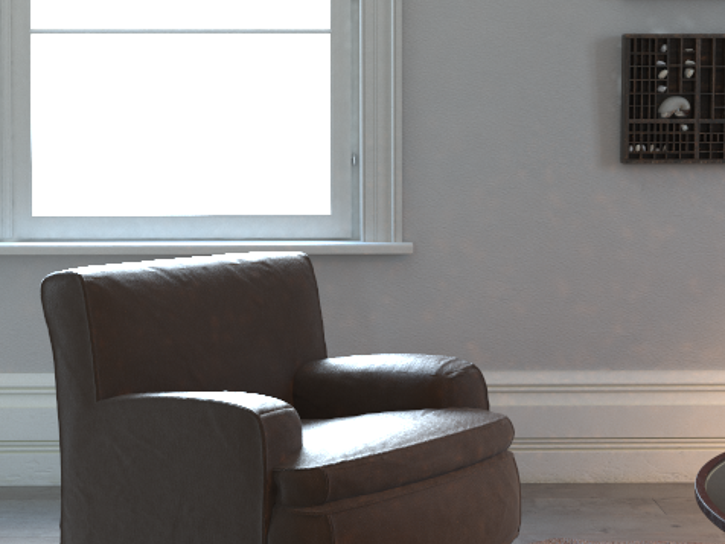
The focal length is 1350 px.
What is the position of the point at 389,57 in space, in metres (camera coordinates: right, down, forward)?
(0.09, -0.69, 4.29)

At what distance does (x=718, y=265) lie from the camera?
4.39 metres

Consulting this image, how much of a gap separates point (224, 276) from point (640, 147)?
1.55 m

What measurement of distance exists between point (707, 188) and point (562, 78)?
59 cm

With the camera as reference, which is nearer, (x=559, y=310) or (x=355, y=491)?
(x=355, y=491)

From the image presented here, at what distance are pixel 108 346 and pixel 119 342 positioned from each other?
1.1 inches

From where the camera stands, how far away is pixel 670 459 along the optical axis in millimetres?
4404

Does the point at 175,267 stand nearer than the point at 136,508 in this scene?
No

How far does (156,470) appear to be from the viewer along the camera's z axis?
301 cm

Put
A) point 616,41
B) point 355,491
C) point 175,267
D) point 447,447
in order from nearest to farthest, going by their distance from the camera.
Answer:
point 355,491, point 447,447, point 175,267, point 616,41

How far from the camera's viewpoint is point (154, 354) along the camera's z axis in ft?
10.6

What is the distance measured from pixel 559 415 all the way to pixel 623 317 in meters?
0.38

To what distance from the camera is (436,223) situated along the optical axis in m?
4.37

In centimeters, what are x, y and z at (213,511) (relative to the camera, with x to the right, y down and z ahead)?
(-31, 50, 289)

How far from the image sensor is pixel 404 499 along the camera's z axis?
9.48 feet

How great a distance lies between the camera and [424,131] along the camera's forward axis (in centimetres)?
434

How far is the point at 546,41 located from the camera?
4319 mm

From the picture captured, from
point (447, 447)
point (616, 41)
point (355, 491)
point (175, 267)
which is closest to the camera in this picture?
point (355, 491)

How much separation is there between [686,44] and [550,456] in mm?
1392

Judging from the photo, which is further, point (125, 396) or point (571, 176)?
point (571, 176)

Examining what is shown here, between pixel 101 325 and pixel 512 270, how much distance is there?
1.65 m

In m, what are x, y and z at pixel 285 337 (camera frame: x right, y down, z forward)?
(-0.20, 0.17, 3.58)

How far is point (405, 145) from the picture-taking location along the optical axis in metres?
4.35
